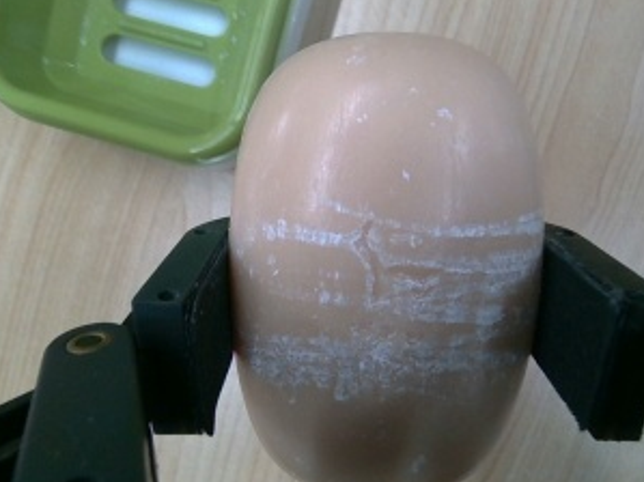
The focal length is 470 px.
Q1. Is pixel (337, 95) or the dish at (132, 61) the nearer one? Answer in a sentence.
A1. Pretty sure it's pixel (337, 95).

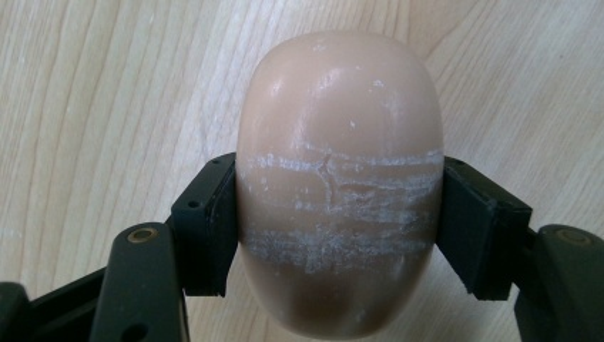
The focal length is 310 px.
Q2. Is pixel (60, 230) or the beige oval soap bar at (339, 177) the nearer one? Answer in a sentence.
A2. Pretty sure it's the beige oval soap bar at (339, 177).

